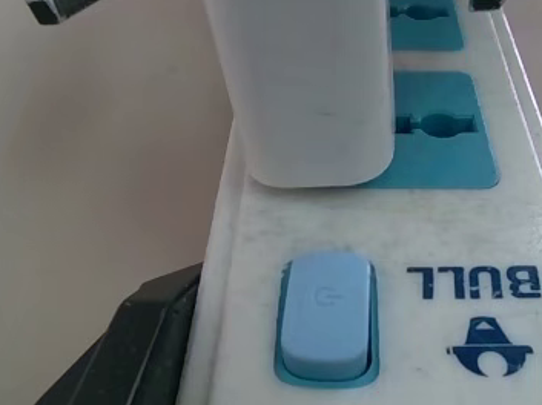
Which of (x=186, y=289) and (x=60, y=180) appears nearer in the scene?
(x=186, y=289)

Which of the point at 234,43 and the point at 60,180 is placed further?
the point at 60,180

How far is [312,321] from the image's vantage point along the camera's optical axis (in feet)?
0.25

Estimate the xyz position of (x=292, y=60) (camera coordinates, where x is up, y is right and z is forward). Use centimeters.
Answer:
(1.9, 0.3, 8.2)

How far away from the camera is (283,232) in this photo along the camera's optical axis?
9.1cm

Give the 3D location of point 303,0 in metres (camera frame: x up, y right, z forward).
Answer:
(0.025, 0.004, 0.076)

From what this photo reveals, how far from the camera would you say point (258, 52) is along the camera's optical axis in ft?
0.27

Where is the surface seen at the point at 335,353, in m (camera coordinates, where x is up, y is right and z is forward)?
(-0.018, 0.008, 0.072)

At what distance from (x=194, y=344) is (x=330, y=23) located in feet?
0.15

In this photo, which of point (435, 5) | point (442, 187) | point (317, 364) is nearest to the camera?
point (317, 364)

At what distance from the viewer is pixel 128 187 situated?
0.467ft

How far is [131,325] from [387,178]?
45 millimetres

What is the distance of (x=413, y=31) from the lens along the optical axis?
12.8cm

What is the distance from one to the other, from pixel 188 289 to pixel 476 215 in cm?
4.4

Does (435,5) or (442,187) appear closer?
(442,187)

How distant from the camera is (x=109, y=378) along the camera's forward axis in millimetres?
69

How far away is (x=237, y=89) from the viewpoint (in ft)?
0.28

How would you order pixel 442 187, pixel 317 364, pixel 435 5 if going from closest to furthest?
pixel 317 364 < pixel 442 187 < pixel 435 5

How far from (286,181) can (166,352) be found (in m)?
0.03

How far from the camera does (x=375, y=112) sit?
8.8 cm

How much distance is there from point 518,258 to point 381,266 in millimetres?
20

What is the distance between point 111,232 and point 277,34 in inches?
2.77

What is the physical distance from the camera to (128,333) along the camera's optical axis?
77mm
